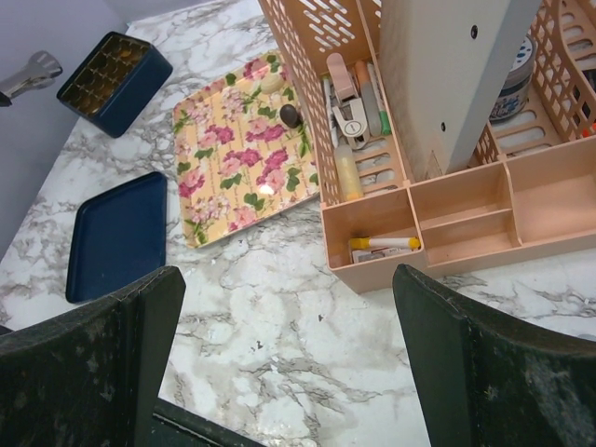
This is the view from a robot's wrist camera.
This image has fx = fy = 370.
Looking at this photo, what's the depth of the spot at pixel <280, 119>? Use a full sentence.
Relative to the camera, the spot at pixel <280, 119> sits at a depth of 53.8 cm.

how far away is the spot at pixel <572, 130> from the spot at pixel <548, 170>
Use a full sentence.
In the real scene, the spot at pixel <548, 170> and the spot at pixel <572, 130> are separated by 6.9 cm, point to point.

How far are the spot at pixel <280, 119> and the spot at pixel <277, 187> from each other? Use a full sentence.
Between the spot at pixel <280, 119> and the spot at pixel <277, 187>, the distance is 11.5 cm.

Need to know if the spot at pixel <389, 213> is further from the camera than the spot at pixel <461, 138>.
Yes.

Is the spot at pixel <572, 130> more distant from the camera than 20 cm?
Yes.

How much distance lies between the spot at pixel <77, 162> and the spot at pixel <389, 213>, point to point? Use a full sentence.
As the crow flies, the spot at pixel <77, 162> to the spot at pixel <389, 213> is 64.4 cm.

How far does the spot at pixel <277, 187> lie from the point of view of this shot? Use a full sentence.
From where the picture was taken, the spot at pixel <277, 187> is about 49.1 cm away.

